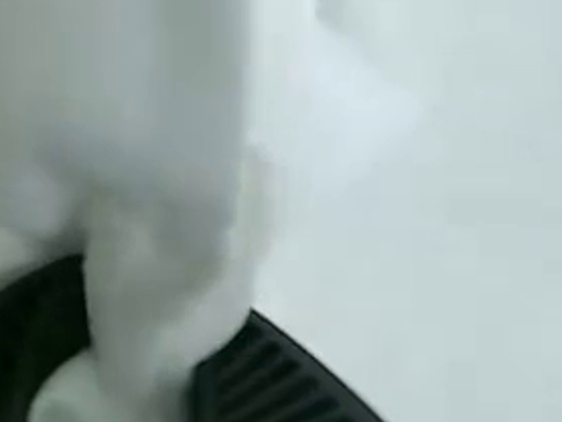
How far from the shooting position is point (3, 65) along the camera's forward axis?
0.365 ft

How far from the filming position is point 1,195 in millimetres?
120

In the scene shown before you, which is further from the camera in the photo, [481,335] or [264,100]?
[481,335]

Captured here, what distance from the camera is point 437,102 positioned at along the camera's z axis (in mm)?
116

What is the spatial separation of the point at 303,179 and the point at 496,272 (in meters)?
0.030

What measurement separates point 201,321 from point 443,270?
3.4 cm

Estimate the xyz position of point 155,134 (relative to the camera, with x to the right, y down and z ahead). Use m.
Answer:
(-0.016, -0.010, 0.117)

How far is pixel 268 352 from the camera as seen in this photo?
0.377 feet

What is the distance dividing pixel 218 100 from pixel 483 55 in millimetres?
32

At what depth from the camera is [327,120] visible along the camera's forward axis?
0.116 m

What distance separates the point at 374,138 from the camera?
0.118m

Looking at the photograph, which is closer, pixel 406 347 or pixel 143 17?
pixel 143 17

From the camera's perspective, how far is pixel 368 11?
10.9 centimetres

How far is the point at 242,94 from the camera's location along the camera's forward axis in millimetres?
114

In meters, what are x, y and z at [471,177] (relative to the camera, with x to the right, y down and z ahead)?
(0.024, -0.004, 0.122)

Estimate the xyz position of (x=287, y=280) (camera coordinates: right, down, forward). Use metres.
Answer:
(0.001, 0.010, 0.126)

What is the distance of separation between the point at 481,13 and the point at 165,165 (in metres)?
0.043

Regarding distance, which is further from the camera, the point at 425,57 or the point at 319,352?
the point at 319,352

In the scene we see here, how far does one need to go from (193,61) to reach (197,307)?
3.3cm

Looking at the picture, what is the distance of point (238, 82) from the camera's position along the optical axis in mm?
113
